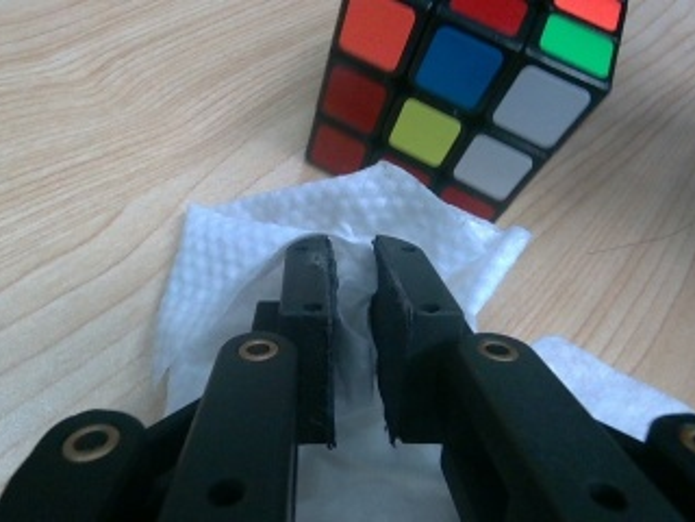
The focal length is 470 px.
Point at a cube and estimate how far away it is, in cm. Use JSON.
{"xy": [459, 92], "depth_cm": 11.2}
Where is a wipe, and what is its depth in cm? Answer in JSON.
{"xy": [224, 270], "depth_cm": 10.1}
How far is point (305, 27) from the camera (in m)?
0.175
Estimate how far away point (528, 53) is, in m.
0.100
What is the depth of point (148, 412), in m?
0.097
